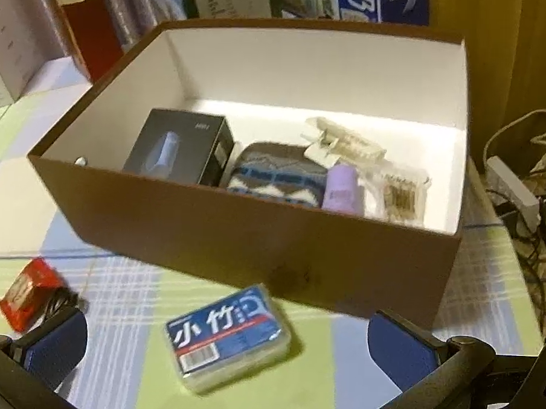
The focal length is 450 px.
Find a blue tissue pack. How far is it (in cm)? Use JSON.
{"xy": [232, 337], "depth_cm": 30.8}
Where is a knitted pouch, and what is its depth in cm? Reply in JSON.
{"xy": [278, 174], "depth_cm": 41.5}
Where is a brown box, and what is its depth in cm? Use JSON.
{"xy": [229, 228], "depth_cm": 30.7}
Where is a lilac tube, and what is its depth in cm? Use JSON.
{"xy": [342, 187], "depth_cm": 38.3}
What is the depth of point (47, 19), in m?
1.477
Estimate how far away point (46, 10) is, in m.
1.449
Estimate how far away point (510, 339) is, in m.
0.280
